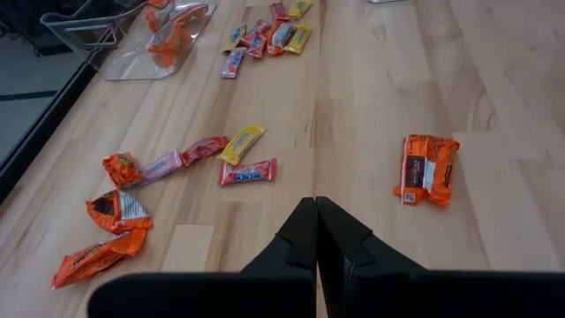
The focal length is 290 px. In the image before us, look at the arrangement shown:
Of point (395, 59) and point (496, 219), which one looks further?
point (395, 59)

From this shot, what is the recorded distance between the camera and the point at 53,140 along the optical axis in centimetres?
40.5

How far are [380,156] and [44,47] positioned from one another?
3.147m

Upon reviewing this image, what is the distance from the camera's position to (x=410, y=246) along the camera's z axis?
0.232 meters

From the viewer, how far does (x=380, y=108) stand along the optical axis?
0.321 metres

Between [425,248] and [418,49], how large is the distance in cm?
26.1

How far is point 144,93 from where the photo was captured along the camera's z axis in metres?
0.426

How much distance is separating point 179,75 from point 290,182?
0.883ft

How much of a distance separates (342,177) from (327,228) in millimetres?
205

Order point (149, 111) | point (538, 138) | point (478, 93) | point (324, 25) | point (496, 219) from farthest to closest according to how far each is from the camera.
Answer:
point (324, 25) > point (149, 111) > point (478, 93) > point (538, 138) > point (496, 219)

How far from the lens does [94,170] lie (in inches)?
13.94

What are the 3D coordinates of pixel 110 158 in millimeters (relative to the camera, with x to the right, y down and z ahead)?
(-206, -3, 337)

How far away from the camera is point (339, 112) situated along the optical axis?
329mm

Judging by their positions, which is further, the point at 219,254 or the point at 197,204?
the point at 197,204

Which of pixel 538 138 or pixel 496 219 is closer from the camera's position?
pixel 496 219

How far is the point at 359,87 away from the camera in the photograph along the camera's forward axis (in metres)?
0.345

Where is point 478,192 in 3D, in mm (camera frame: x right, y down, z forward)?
(168, 27, 246)

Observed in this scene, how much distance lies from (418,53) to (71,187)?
46.3 cm

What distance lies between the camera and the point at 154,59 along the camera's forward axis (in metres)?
0.468

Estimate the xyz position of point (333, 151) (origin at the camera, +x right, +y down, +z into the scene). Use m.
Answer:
(0.051, -0.010, 0.300)

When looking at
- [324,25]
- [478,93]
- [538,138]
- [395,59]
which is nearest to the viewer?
[538,138]

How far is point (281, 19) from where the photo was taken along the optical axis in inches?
18.05

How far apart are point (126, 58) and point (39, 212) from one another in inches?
11.21
